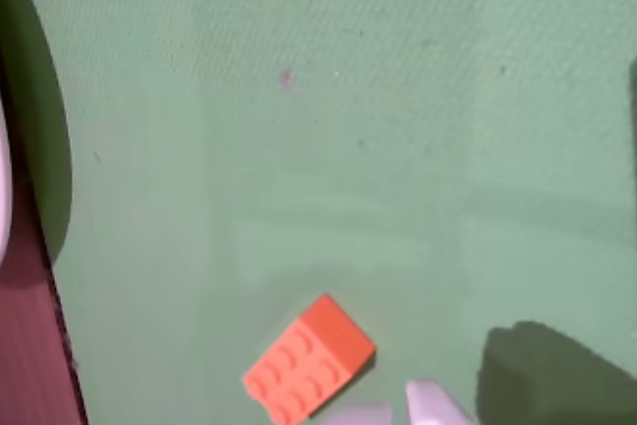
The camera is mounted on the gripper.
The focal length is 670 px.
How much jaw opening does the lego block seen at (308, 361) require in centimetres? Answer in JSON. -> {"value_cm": 1.8}
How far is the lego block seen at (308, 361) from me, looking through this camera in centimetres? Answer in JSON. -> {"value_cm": 15.2}
